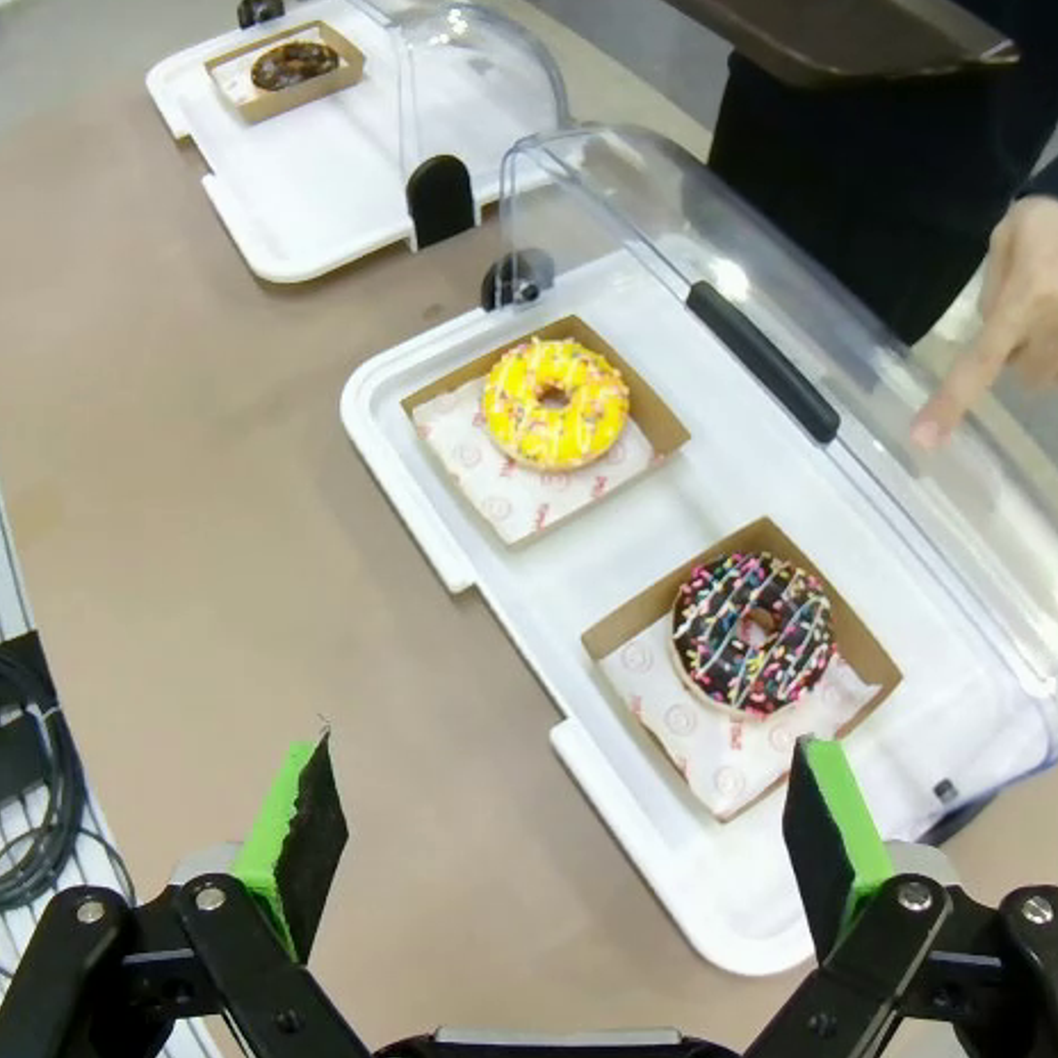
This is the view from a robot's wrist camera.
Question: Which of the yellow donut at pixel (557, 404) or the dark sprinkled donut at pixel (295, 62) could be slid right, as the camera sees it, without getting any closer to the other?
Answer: the yellow donut

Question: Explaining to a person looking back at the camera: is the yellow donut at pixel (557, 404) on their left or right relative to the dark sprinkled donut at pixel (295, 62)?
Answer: left

